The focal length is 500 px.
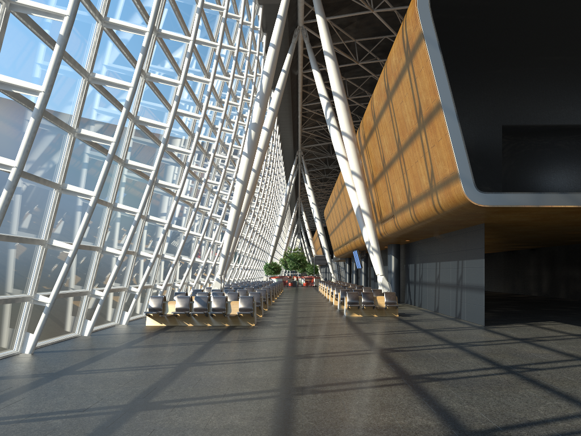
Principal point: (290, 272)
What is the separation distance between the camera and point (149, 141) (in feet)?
46.1

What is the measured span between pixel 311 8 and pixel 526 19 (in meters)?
17.5

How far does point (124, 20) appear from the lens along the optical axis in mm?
10756

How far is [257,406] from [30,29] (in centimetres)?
675

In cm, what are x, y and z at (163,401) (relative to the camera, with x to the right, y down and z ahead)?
(-156, 159, 614)

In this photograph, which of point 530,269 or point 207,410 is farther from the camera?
point 530,269

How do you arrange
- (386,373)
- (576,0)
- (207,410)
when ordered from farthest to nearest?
(576,0)
(386,373)
(207,410)

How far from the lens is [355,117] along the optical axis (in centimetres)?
5134

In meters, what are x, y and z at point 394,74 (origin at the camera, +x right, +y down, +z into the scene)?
(2.91, -5.57, 14.06)

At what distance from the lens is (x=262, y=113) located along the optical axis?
21.1 metres

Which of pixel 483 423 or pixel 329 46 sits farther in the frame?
pixel 329 46

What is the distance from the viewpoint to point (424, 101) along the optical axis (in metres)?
12.1

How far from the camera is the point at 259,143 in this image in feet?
81.5

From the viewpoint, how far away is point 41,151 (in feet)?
29.3

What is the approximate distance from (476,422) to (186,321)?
10.9 meters

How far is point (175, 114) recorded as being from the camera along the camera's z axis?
1242 cm

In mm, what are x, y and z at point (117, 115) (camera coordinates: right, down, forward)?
(-4010, -3638, 11612)

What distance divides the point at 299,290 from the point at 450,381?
35.5m

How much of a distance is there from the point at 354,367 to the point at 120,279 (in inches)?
342

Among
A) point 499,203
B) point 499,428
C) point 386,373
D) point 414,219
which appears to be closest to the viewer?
point 499,428

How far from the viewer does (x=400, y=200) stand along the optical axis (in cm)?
1703

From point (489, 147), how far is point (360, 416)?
14.2 m
